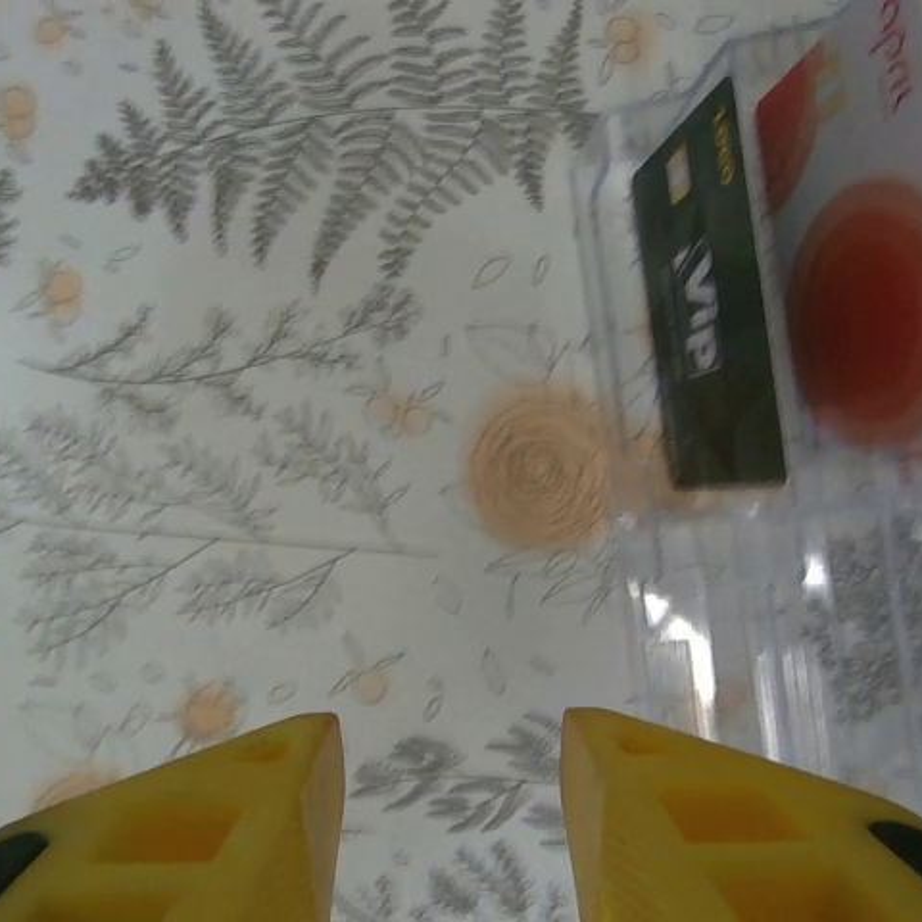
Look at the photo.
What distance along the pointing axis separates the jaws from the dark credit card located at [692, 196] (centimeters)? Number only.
11.3
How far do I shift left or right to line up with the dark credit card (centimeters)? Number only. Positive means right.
+5.7
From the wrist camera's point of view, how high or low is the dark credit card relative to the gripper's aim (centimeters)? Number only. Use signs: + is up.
+5.4
